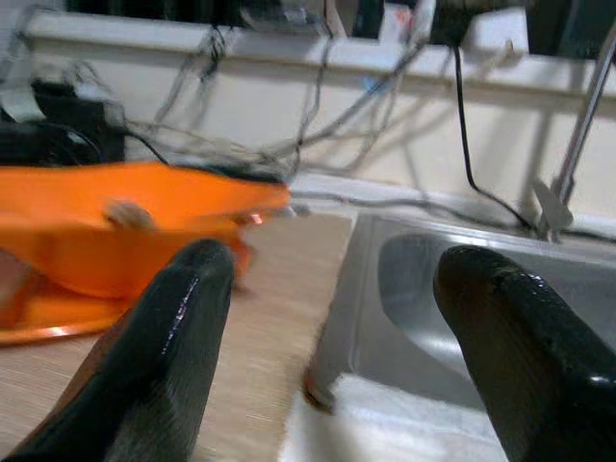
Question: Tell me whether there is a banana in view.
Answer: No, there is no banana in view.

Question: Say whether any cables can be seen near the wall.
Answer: Yes, several cables.

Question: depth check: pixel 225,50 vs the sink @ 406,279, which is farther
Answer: Pixel 225,50

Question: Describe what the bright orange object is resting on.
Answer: The bright orange object is on the light brown wooden surface.

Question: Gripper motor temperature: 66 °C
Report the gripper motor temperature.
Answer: 66 °C

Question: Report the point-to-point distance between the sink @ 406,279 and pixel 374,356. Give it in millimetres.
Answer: Approx. 318 mm

